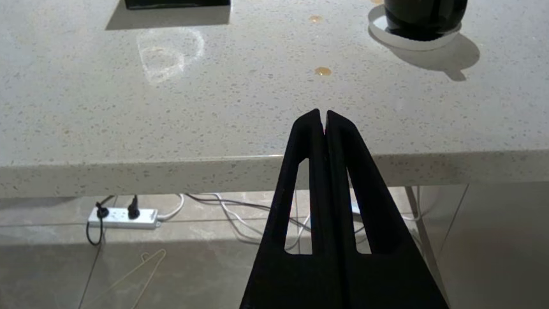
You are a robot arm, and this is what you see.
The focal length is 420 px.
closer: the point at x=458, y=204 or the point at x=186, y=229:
The point at x=458, y=204.
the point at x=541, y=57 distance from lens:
16.8 inches.
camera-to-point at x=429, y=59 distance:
16.9 inches.
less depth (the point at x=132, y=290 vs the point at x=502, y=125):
The point at x=502, y=125.
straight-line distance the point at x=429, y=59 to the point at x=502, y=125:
4.5 inches.
